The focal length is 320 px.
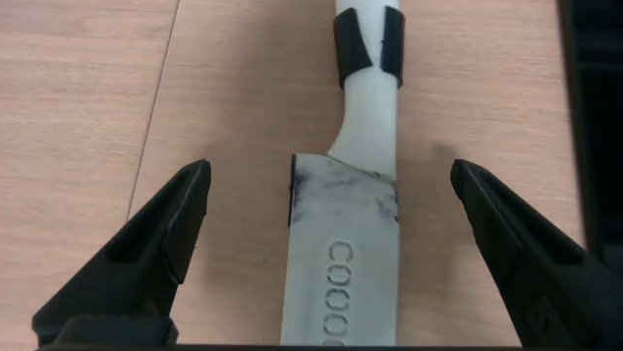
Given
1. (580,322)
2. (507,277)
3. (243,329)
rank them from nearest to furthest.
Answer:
1. (580,322)
2. (507,277)
3. (243,329)

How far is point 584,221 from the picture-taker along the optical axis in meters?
0.142

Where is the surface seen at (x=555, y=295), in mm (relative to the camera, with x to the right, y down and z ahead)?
(55, 27, 73)

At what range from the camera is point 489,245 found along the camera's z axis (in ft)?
0.331

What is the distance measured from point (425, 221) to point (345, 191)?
46mm

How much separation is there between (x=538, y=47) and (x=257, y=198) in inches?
6.23

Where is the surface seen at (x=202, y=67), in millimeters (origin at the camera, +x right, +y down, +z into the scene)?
(-59, -59, 174)

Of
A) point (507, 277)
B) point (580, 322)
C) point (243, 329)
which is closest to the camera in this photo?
point (580, 322)

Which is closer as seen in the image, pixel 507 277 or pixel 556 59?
pixel 507 277

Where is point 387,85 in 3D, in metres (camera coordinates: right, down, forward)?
(0.033, -0.040, 0.141)

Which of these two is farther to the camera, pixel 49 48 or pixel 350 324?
pixel 49 48

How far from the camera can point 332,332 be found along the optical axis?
4.63 inches

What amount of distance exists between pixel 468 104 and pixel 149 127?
0.528ft

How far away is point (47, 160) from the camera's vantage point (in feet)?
0.526

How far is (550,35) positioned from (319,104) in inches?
4.77

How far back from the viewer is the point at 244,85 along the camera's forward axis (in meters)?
0.171

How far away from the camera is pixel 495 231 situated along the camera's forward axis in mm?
97

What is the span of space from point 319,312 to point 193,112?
0.116m

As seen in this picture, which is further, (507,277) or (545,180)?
(545,180)

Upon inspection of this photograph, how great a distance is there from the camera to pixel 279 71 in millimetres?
172

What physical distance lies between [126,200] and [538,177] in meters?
0.196

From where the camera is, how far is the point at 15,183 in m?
0.157

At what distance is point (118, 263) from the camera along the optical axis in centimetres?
7.6
